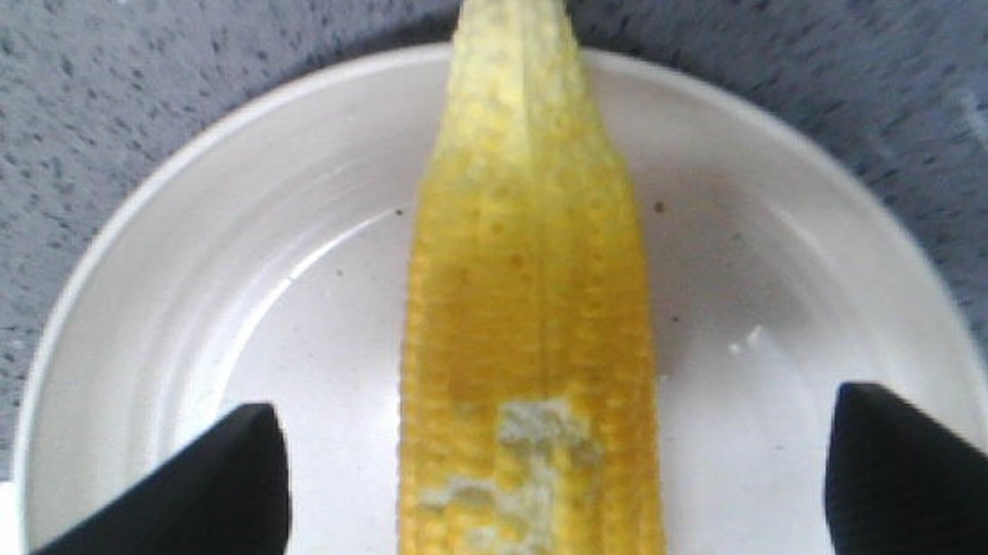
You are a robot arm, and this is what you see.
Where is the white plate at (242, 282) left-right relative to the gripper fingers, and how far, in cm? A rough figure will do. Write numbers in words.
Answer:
left: six centimetres
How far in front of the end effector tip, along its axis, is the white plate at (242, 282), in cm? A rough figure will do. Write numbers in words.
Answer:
seven centimetres
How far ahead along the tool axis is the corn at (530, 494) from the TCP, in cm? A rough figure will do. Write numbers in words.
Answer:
two centimetres
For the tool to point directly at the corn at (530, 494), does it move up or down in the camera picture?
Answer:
down
